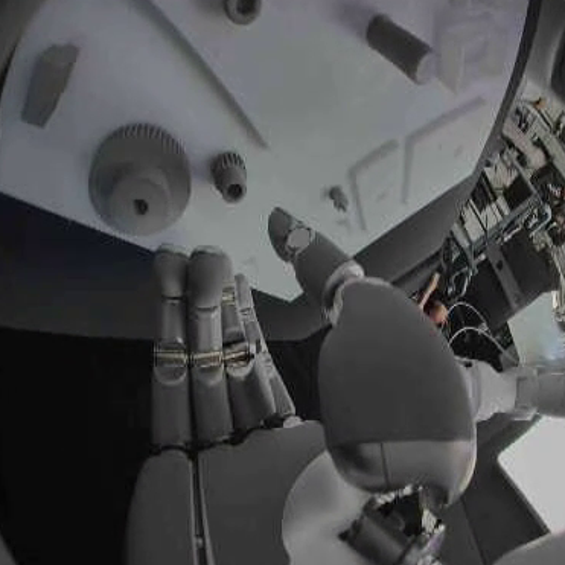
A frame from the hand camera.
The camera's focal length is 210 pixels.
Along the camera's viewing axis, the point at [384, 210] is 24.2 cm out.
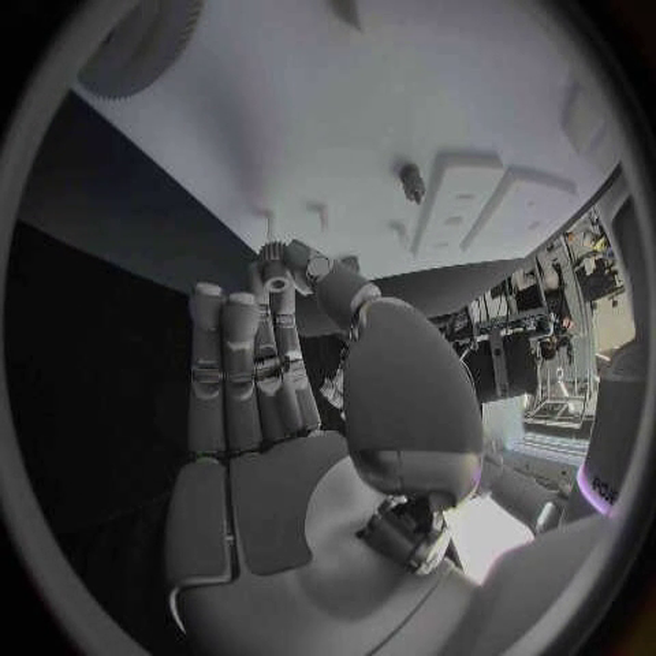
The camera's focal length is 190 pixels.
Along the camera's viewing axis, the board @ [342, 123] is 7.2 cm out.
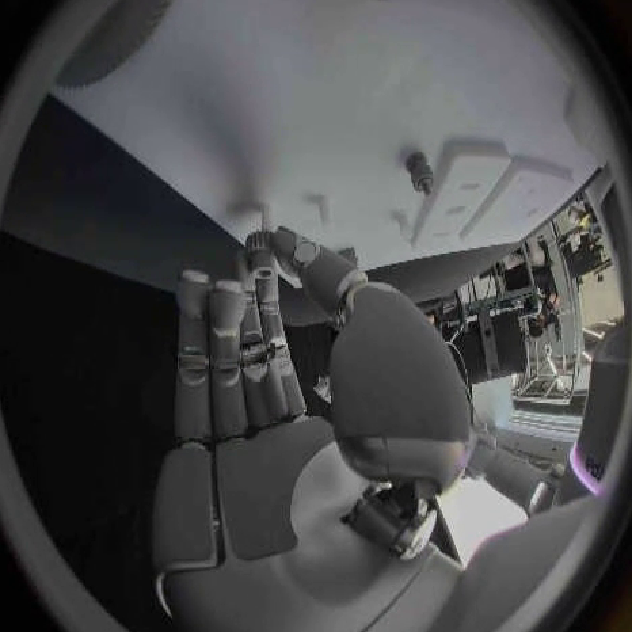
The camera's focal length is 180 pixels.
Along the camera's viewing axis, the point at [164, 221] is 10.1 cm out.
